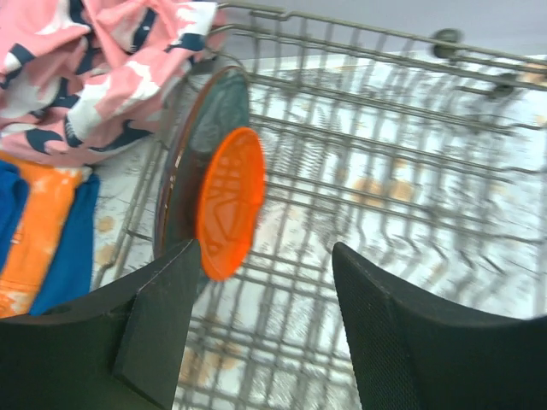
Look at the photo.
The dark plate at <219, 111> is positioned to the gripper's left.
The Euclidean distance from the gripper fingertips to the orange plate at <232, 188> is 19 centimeters.
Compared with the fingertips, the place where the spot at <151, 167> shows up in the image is higher.
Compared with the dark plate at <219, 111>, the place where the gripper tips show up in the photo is lower.
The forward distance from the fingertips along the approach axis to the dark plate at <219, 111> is 13 centimeters.
